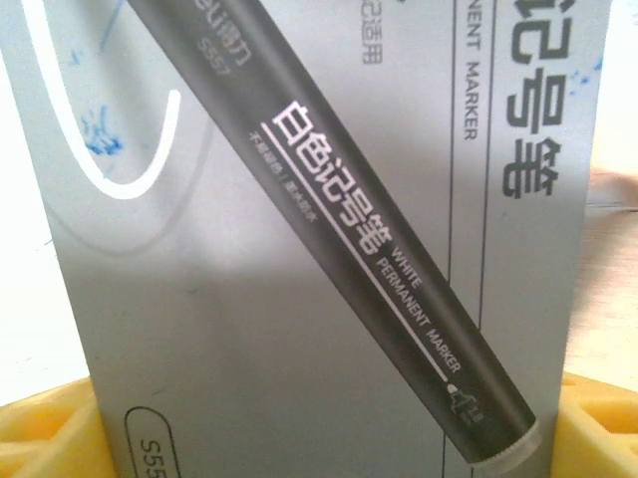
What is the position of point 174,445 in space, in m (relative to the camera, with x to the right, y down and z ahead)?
(-0.026, 0.036, 0.067)

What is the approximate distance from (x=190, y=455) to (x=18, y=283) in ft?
0.449

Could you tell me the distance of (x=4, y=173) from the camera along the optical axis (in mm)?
154

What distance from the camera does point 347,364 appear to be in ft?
0.203

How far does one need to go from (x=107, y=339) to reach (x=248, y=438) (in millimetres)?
29

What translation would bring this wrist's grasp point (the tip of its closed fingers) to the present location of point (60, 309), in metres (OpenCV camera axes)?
(-0.110, -0.006, 0.065)

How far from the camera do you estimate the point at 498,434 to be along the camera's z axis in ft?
0.207

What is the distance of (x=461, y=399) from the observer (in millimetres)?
62

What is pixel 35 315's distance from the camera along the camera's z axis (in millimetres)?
159

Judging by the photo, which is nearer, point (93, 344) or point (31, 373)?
point (93, 344)

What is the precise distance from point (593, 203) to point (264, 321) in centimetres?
17.5

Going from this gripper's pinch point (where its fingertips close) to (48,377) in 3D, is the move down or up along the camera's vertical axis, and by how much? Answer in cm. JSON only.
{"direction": "down", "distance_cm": 2.4}

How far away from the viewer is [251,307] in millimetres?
60

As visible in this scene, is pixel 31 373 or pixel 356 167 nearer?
pixel 356 167

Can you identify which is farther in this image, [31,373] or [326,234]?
[31,373]

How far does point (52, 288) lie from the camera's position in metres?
0.158

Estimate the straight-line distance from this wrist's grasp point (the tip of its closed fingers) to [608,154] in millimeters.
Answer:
164

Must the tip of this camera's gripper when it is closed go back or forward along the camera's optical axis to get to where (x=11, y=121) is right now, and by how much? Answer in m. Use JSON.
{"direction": "forward", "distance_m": 0.057}

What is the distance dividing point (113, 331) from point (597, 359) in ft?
0.523

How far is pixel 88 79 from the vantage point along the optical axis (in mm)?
52

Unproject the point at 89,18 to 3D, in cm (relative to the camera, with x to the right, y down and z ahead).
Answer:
(-3.0, -2.8, 4.9)

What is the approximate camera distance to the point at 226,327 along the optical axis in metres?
0.061

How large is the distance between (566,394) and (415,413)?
3.0cm

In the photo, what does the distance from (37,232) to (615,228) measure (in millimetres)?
229

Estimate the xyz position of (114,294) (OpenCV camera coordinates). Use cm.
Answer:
(-3.3, 0.9, 6.1)
